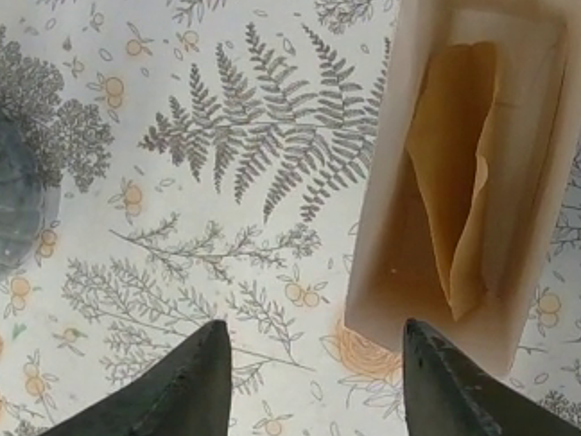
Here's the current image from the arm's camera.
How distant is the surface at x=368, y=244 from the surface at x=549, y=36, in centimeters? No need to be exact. About 15 cm
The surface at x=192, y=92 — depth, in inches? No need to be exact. About 15 in
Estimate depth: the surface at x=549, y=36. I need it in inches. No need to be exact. About 13 in
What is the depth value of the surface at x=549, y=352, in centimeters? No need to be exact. About 34 cm
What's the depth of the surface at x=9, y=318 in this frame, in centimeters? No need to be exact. About 43 cm
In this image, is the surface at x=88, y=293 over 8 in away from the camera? Yep
